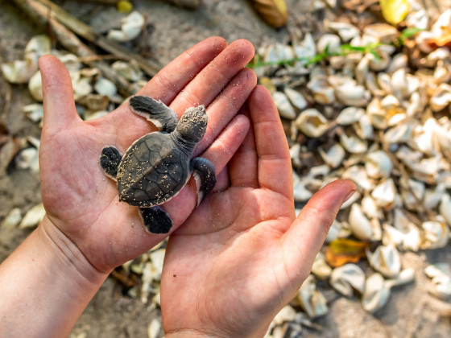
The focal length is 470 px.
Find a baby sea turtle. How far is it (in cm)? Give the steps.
Position in the image: (159, 162)
Edges: (145, 226), (187, 109)
Span in the image = sqrt((187 - 145)^2 + (226 - 109)^2) = 124 px
Physical span: about 8.0 cm
Distance = focal length * physical span / span in the image = 470 * 8.0 / 124 = 30.3 cm
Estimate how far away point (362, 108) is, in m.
0.411
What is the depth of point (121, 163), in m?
0.294
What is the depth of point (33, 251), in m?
0.299
